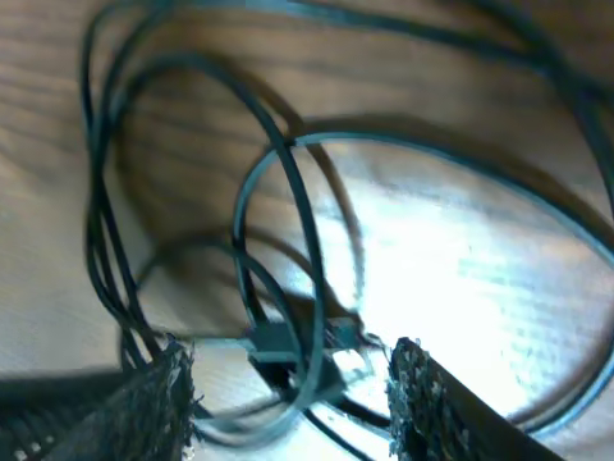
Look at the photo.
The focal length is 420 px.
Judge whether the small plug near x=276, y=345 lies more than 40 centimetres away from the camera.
No.
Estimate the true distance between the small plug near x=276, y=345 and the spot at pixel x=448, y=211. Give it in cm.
They're about 8.6 centimetres apart.
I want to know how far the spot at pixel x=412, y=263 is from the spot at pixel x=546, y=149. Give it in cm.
It comes to 5.3 centimetres.
